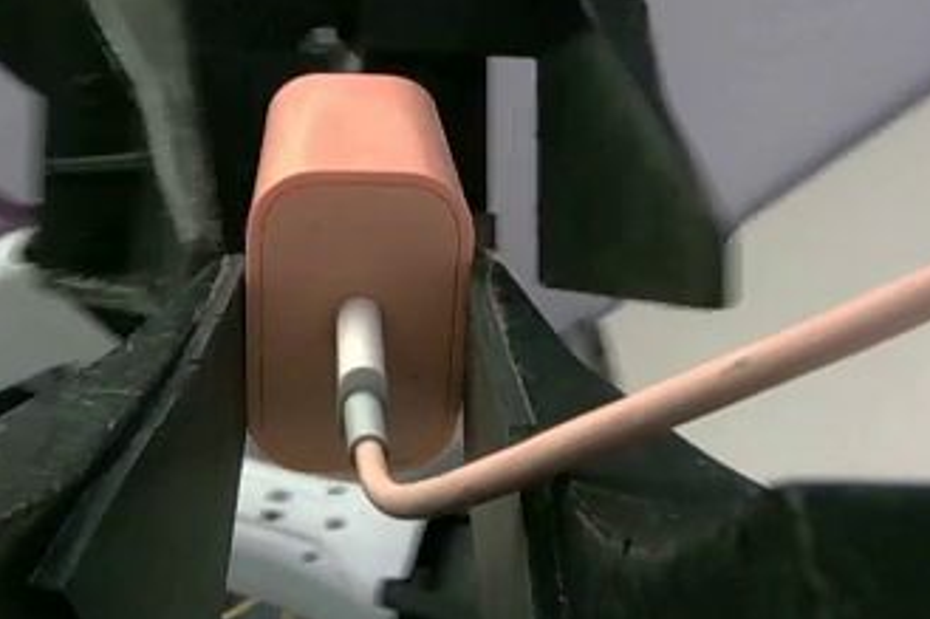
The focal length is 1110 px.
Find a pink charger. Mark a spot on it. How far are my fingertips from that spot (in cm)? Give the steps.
Where the fingertips would meet: pixel (356, 285), depth ≈ 14.9 cm
Pink charger: pixel (357, 216), depth ≈ 13.0 cm
Ahead = object depth - fingertip depth = 13.0 - 14.9 = -1.9 cm
Right of the fingertips ≈ 0.1 cm
Down from the fingertips ≈ -1.0 cm
Distance = sqrt(ahead^2 + right^2 + down^2) = sqrt((-1.9)^2 + 0.1^2 + (-1.0)^2) = 2.1 cm
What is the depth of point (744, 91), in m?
0.729
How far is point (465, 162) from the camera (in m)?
0.263
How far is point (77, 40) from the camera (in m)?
0.229
